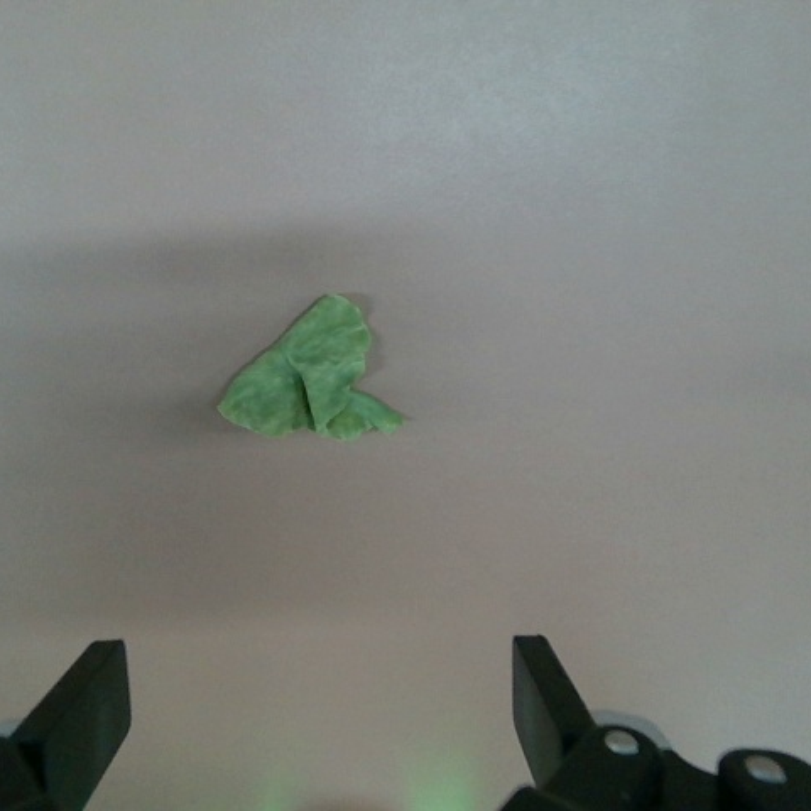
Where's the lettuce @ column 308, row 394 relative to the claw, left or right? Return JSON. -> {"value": "left"}
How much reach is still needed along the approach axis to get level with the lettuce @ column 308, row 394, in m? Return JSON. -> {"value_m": 0.303}
